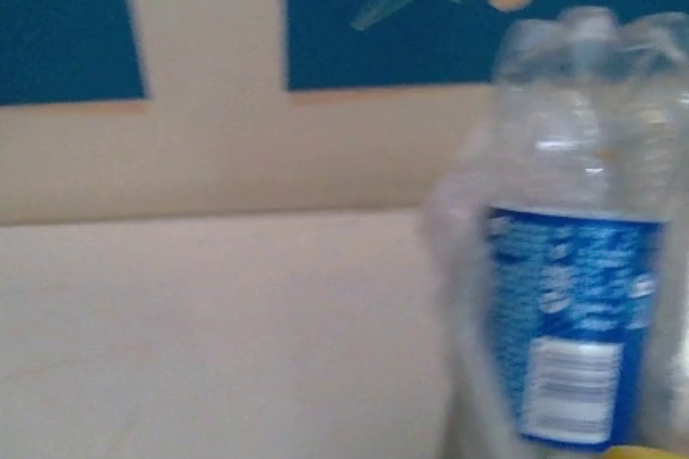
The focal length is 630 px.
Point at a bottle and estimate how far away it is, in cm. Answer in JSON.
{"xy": [590, 219], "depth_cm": 19.9}
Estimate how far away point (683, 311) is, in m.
0.22
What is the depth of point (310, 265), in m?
0.60
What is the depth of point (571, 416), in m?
0.20
